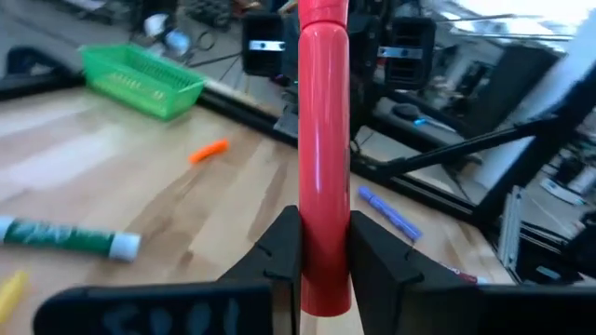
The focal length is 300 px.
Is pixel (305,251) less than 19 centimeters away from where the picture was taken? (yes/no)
Yes
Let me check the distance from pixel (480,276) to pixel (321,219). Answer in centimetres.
44.4
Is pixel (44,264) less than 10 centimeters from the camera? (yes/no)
No
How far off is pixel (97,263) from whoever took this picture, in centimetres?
22.4
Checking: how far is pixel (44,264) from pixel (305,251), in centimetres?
21.7
